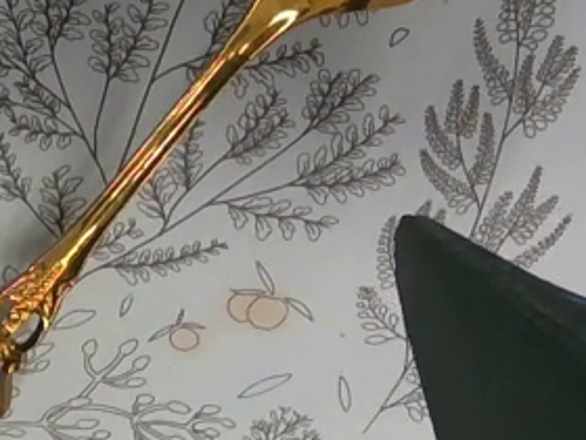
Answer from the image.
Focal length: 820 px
### distance the point at (x=455, y=57) and the point at (x=325, y=40)
a. 2.4 centimetres b. 1.3 centimetres c. 4.5 centimetres
a

### Looking at this photo, what's the depth of the point at (x=325, y=40)?
a. 10.6 centimetres b. 5.1 centimetres c. 7.3 centimetres d. 15.4 centimetres
d

### Estimate the distance between the camera and the point at (x=513, y=323).
a. 10.5 centimetres b. 5.3 centimetres
a

### closer one? the point at (x=132, y=281) / the point at (x=354, y=66)
a. the point at (x=132, y=281) b. the point at (x=354, y=66)
b

### Please tell me the depth of the point at (x=509, y=394) as seen from the camera.
a. 10.8 centimetres b. 19.5 centimetres c. 35.3 centimetres d. 63.8 centimetres
a

### What's the range from the camera to the point at (x=455, y=57)?
a. 15.7 centimetres b. 9.8 centimetres
a

